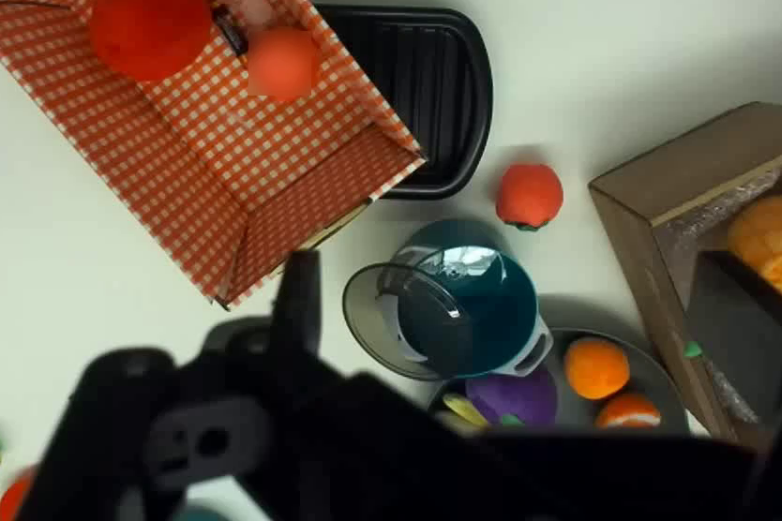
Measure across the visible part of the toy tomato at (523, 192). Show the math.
Real size ≈ 5.5 cm
Opposite edges: (494, 192), (563, 192)
Apparent size = 563 - 494 = 69 px
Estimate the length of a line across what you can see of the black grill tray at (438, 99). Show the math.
Real size ≈ 15.7 cm
Opposite edges: (394, 7), (459, 192)
Apparent size = √((459 - 394)² + (192 - 7)²) = 196 px
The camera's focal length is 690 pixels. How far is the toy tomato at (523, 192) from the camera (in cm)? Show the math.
Distance from the camera = focal length · real size / apparent size = 690 · 5.5 / 69 = 55.0 cm
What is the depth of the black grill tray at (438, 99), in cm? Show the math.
Distance from the camera = focal length · real size / apparent size = 690 · 15.7 / 196 = 55.3 cm
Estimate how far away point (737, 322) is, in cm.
13.8
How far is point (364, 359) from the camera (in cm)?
63.3
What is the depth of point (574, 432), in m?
0.10
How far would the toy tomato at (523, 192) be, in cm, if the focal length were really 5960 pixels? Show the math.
Distance from the camera = focal length · real size / apparent size = 5960 · 5.5 / 69 = 475.1 cm
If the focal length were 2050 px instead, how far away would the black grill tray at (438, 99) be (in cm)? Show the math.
Distance from the camera = focal length · real size / apparent size = 2050 · 15.7 / 196 = 164.2 cm
